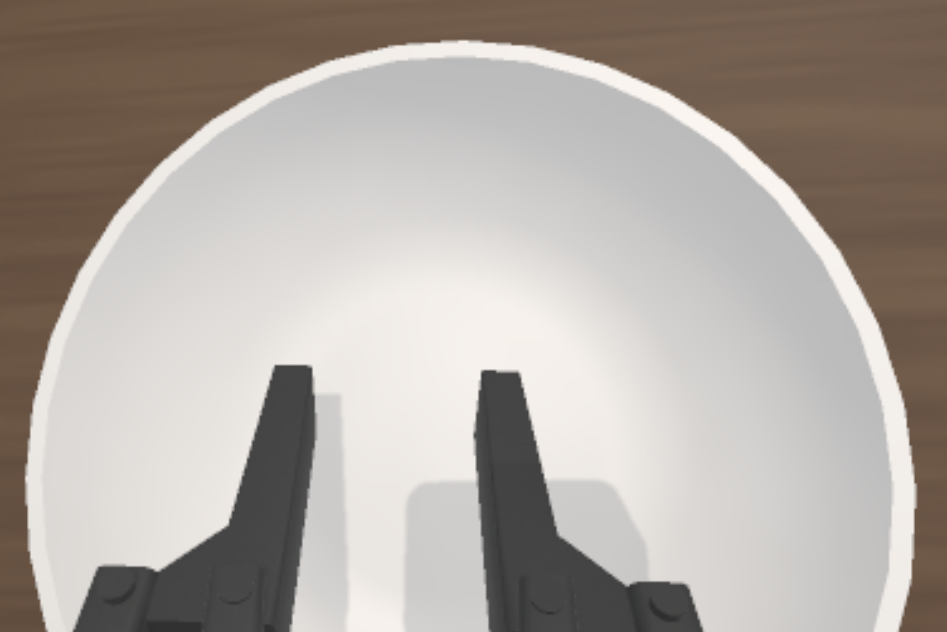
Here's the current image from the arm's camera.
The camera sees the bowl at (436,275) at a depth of 0.161 m.
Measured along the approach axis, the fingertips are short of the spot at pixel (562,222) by 0.033 m.
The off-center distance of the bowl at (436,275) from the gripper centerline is 0.008 m to the right.
